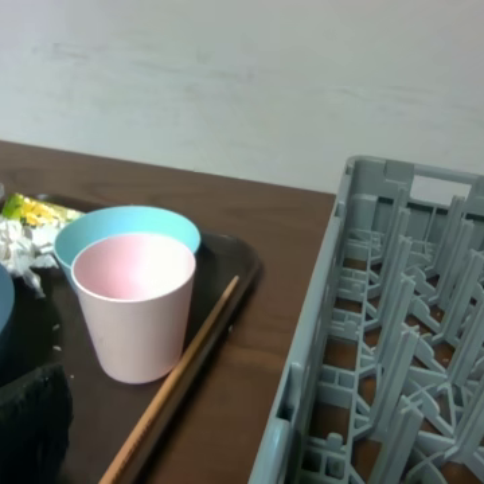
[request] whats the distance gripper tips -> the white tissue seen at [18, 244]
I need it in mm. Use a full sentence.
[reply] Measured from the fingertips, the white tissue seen at [18, 244] is 356mm away.
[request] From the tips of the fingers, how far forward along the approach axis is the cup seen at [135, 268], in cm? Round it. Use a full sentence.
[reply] The axial distance from the jaws to the cup seen at [135, 268] is 20cm.
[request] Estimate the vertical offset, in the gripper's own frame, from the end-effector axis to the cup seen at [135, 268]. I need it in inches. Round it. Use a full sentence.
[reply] The up/down move of the end effector in its own frame that lines it up with the cup seen at [135, 268] is 3in down.
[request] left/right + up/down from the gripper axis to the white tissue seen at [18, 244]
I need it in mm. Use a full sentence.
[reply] To line the gripper up with the white tissue seen at [18, 244] in its own frame, it should move 223mm left and 87mm down.
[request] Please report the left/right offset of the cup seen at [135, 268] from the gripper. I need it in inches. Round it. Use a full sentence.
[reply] Relative to the jaws, the side-to-side position of the cup seen at [135, 268] is 4in left.
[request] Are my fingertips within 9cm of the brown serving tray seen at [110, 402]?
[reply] nope
